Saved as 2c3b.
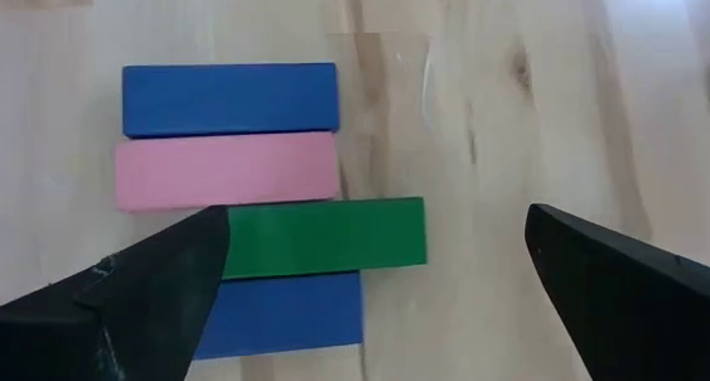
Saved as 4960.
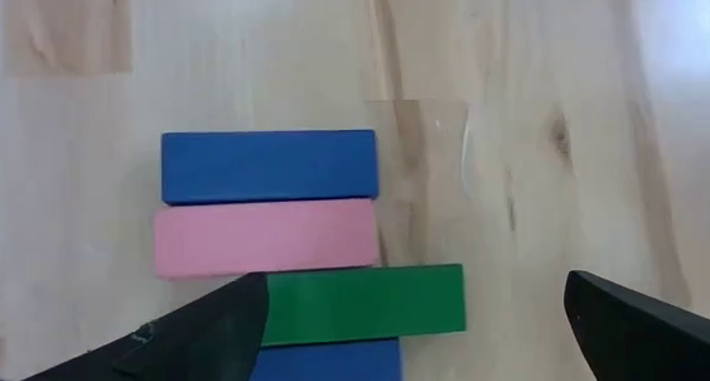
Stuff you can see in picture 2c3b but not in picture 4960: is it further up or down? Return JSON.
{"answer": "down"}
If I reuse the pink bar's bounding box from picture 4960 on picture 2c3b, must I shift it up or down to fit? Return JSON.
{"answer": "up"}
